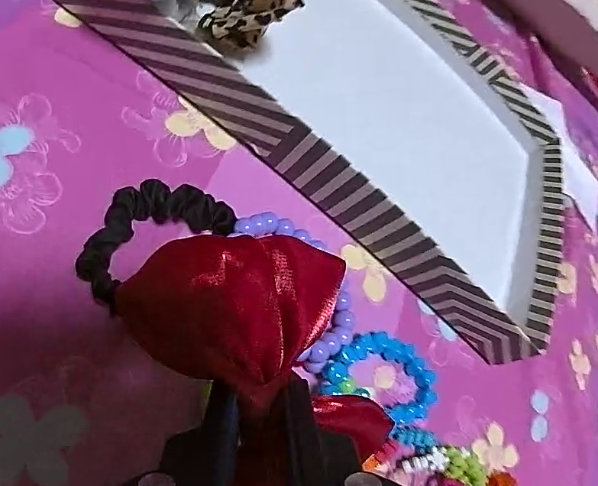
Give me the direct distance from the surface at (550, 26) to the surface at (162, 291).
63.4 cm
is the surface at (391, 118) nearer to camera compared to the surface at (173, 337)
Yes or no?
No
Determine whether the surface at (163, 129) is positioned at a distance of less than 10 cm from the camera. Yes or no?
No
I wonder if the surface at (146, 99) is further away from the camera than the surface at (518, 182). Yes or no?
No
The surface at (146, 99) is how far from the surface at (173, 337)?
13.9 cm
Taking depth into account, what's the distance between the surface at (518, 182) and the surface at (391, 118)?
14.3 cm
